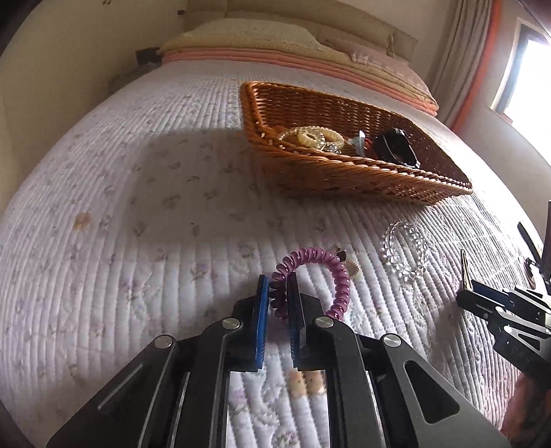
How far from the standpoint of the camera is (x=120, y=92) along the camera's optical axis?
37.8cm

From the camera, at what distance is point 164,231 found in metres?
0.147

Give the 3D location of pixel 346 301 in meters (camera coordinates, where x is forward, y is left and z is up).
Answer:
(0.122, -0.043, -0.047)

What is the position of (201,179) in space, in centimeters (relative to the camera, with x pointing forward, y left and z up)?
(19.1, 6.8, 4.1)

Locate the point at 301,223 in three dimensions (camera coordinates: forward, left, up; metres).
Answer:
(0.177, -0.021, 0.000)

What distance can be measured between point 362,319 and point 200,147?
23.0 centimetres

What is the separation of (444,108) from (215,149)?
7.262ft

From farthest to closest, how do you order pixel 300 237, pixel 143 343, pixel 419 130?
pixel 419 130 → pixel 300 237 → pixel 143 343

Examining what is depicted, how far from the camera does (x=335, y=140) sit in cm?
23.5

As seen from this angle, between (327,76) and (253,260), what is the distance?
110.0 centimetres

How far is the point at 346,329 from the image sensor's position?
0.071m

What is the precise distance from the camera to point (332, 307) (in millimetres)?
120

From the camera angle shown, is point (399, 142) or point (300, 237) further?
point (399, 142)

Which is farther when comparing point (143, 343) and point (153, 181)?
point (153, 181)

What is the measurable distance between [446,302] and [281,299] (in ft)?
0.519

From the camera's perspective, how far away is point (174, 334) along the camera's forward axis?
10.3cm

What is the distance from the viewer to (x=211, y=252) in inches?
5.67

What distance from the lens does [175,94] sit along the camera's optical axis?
1.147 ft

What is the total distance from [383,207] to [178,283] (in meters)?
0.204

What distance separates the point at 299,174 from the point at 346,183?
4.7cm

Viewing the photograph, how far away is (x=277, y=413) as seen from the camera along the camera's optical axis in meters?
0.084

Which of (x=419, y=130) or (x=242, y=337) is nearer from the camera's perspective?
(x=242, y=337)

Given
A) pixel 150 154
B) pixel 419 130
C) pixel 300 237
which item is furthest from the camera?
pixel 419 130
